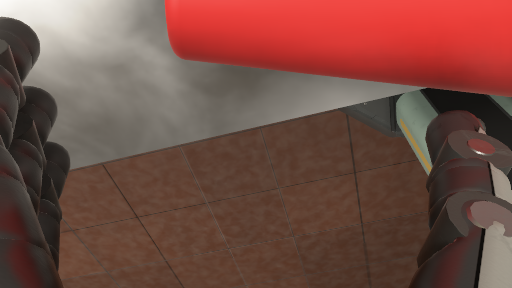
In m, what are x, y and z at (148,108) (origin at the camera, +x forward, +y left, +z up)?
(0.214, 0.061, 0.020)

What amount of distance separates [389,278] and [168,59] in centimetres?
194.8

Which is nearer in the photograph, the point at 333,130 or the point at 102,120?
the point at 102,120

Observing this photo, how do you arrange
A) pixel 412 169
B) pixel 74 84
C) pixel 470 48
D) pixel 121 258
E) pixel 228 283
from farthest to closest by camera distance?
1. pixel 228 283
2. pixel 121 258
3. pixel 412 169
4. pixel 74 84
5. pixel 470 48

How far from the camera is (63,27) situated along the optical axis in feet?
0.608

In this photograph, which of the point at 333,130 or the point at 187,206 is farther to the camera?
the point at 187,206

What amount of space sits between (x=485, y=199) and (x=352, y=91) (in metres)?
0.124

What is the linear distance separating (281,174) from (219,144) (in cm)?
27.2

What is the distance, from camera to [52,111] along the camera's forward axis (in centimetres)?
12.6

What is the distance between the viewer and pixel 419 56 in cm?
12.6

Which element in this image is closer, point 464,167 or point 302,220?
point 464,167

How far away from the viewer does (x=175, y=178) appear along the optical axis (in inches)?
56.74

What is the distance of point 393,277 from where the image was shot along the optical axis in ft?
6.108

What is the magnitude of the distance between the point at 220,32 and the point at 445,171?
0.263ft

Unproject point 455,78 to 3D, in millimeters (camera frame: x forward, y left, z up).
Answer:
(136, -72, 24)

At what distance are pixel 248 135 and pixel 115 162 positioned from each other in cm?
50.5

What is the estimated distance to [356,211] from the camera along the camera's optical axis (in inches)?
61.95

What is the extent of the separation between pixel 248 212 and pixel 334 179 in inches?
14.95

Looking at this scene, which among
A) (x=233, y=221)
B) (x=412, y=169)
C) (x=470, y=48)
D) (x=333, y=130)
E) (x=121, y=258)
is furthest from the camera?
(x=121, y=258)

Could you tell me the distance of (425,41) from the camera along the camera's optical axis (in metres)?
0.121

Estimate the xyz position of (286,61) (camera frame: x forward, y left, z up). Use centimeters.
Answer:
(13.2, -1.1, 2.9)

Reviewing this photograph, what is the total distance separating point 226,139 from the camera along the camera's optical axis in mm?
1337

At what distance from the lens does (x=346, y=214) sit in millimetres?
1583
